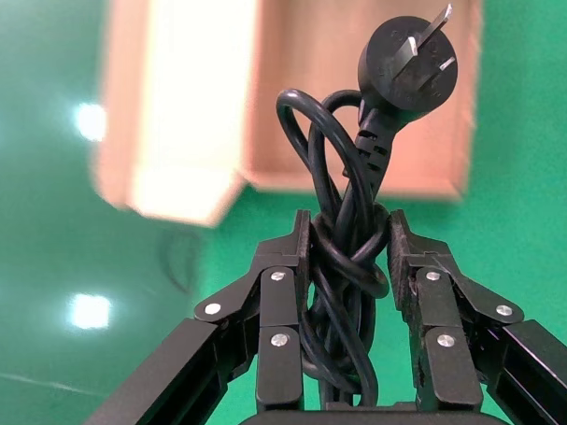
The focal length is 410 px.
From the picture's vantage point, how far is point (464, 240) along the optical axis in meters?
0.36

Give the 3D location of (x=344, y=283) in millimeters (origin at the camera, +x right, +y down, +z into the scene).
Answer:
(23, 26, 149)

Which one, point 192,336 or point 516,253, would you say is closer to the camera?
point 192,336

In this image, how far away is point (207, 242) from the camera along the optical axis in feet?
1.52

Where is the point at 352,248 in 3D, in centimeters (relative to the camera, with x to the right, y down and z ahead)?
(2.6, 1.4, 15.1)

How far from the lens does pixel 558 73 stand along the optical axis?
331mm

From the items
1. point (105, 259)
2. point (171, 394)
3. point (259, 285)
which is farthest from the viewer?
point (105, 259)

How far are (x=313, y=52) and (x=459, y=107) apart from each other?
155 mm

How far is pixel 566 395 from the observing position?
0.07m

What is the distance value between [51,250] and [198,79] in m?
0.31

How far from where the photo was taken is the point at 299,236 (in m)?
0.14

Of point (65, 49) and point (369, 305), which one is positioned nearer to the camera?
point (369, 305)

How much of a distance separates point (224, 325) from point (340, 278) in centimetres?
5.7

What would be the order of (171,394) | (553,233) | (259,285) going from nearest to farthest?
(171,394)
(259,285)
(553,233)

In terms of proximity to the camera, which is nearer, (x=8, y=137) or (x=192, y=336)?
(x=192, y=336)

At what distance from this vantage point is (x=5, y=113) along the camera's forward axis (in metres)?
0.60

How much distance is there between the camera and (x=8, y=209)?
0.60 metres

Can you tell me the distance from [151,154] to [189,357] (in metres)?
0.43

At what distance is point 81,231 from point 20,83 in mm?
231

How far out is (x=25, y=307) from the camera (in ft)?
1.90

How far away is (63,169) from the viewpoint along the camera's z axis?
56.1 centimetres

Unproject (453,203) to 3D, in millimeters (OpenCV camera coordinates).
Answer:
(157, -9, 361)

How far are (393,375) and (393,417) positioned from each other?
34.5cm
